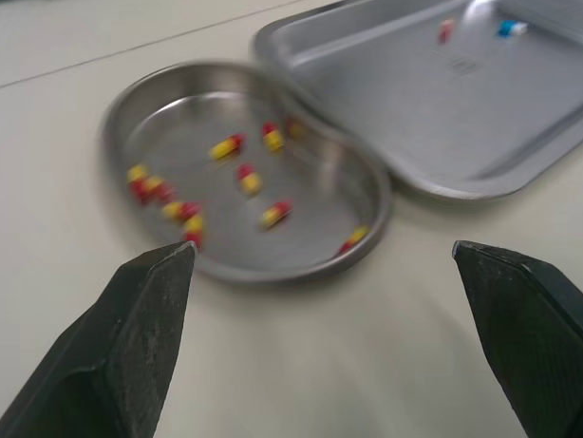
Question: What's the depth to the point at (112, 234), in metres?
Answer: The camera is 0.19 metres from the point at (112, 234).

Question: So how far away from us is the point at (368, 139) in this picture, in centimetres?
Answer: The camera is 20 centimetres from the point at (368, 139).

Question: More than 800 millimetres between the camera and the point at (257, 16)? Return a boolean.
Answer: False

